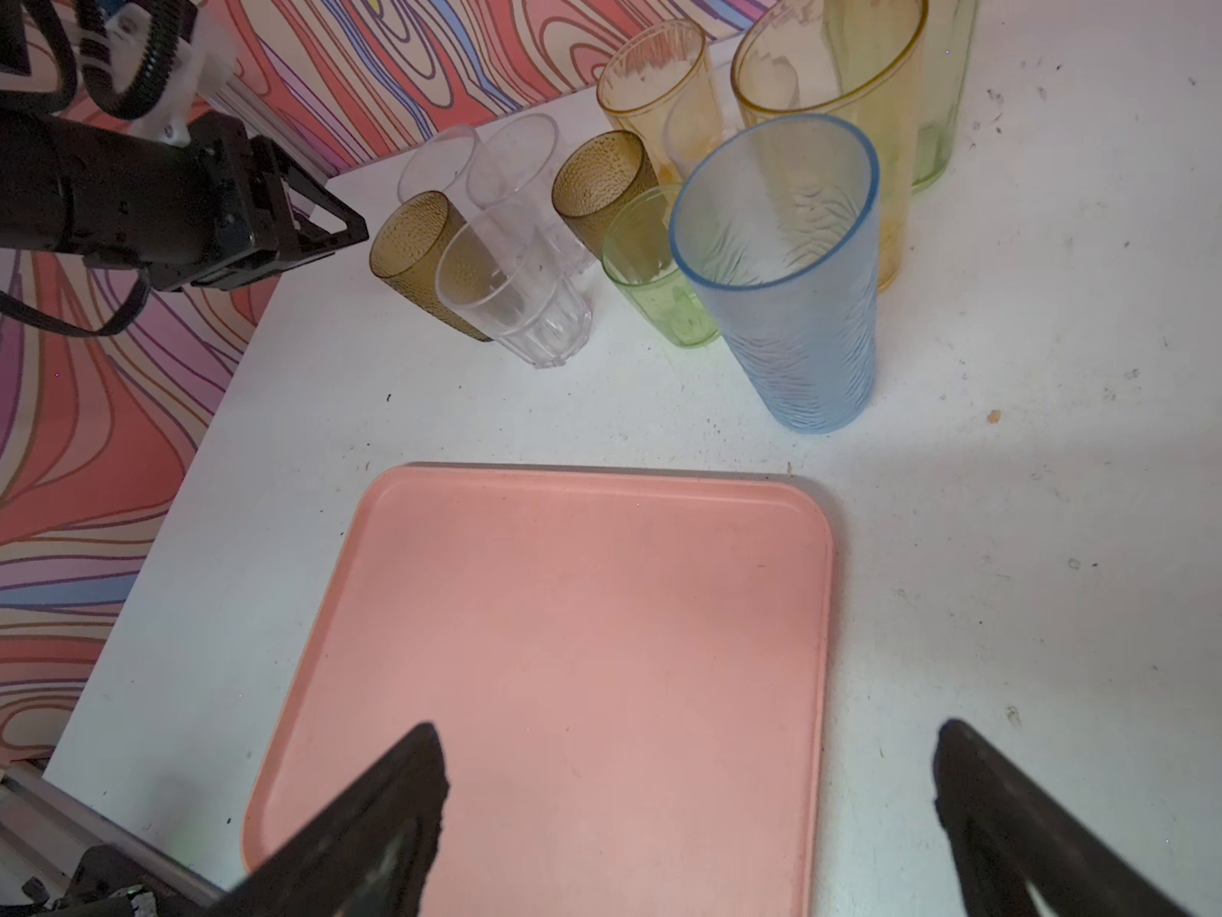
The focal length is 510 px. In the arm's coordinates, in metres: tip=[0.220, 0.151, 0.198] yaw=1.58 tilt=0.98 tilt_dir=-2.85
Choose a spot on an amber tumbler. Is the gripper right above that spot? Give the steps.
Amber tumbler: pixel (605, 173)
Where the gripper would land: (821, 734)
Gap right in the picture ≈ -0.107 m
Gap up in the picture ≈ 0.357 m
Picture right, in the arm's axes = (cos(yaw), sin(yaw)) = (cos(1.58), sin(1.58)) = (-0.009, 1.000)
Picture up, in the arm's axes = (-sin(yaw), cos(yaw)) = (-1.000, -0.009)
Move = gap right × picture right + gap up × picture up = -0.107 × (-0.009, 1.000) + 0.357 × (-1.000, -0.009) = (-0.356, -0.110) m
New position = tip + move = (0.220, 0.151) + (-0.356, -0.110) = (-0.136, 0.041) m
Length of the move = √((-0.356)² + (-0.110)²) = 0.373 m
Lined up (within 0.02 m)? 0.373 ≥ 0.02, so no
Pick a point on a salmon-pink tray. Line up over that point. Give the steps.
Salmon-pink tray: pixel (595, 619)
Where the gripper would land: (821, 734)
Gap right in the picture ≈ -0.128 m
Gap up in the picture ≈ 0.060 m
Picture right, in the arm's axes = (cos(yaw), sin(yaw)) = (cos(1.58), sin(1.58)) = (-0.009, 1.000)
Picture up, in the arm's axes = (-sin(yaw), cos(yaw)) = (-1.000, -0.009)
Move = gap right × picture right + gap up × picture up = -0.128 × (-0.009, 1.000) + 0.060 × (-1.000, -0.009) = (-0.059, -0.129) m
New position = tip + move = (0.220, 0.151) + (-0.059, -0.129) = (0.161, 0.022) m
Length of the move = √((-0.059)² + (-0.129)²) = 0.142 m
Lined up before moving (within 0.02 m)? 0.142 ≥ 0.02, so no
